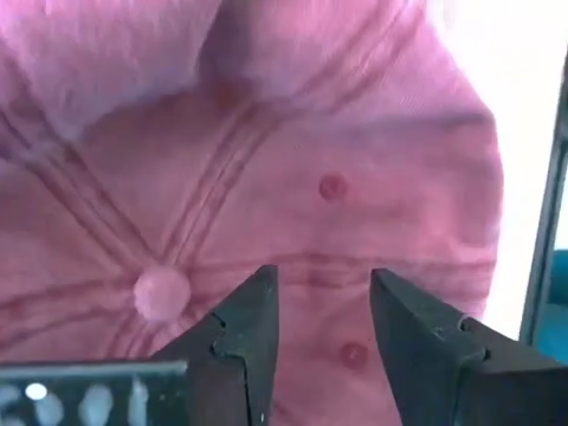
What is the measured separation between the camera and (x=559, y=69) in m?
0.223

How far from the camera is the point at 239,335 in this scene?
0.066 meters

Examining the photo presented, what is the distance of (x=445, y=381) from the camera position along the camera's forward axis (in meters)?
0.065

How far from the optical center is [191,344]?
0.063m

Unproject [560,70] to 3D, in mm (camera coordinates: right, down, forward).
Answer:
(166, -86, 223)

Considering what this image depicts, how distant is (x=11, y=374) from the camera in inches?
1.40

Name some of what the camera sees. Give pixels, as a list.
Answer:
- top button (160, 290)

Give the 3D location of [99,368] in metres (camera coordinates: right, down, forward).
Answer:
(-0.017, 0.015, 0.036)

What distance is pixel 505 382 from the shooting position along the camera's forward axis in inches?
1.97

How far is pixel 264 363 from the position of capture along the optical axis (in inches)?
3.11

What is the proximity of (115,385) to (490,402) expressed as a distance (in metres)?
0.050

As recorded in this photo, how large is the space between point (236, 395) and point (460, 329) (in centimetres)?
4.2

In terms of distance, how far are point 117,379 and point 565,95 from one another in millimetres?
275

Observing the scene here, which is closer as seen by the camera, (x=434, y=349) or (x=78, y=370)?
(x=78, y=370)

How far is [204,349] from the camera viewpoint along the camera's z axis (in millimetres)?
62

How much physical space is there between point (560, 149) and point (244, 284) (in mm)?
232

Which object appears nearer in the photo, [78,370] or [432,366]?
[78,370]
